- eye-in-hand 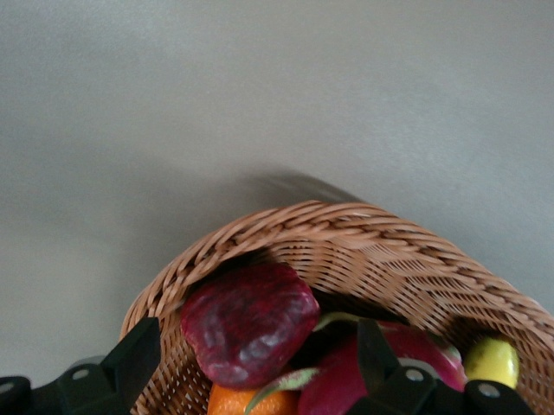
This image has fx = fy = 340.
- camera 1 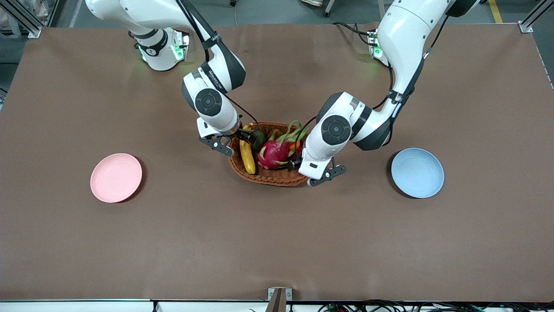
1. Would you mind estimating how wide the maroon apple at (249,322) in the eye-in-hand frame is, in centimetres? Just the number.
7.5
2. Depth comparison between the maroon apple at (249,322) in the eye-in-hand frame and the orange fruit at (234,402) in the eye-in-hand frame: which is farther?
orange fruit
